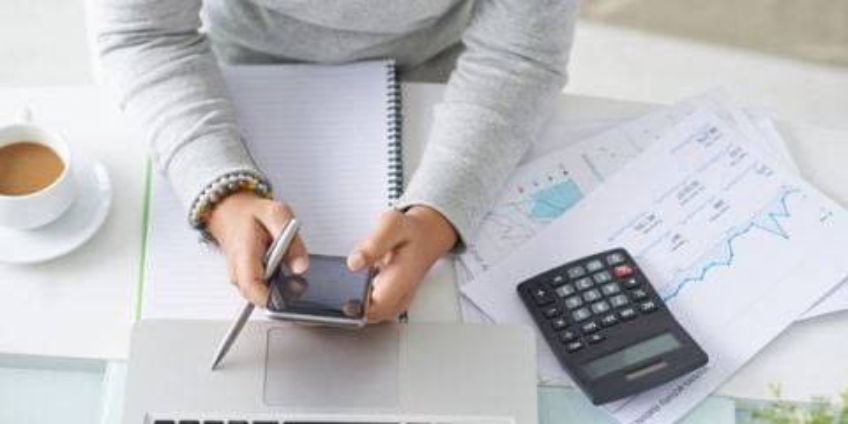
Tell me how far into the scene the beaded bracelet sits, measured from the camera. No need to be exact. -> About 5 feet.
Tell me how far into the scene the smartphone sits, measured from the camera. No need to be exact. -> About 5 feet.
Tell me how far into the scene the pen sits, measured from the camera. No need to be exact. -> About 5 feet.
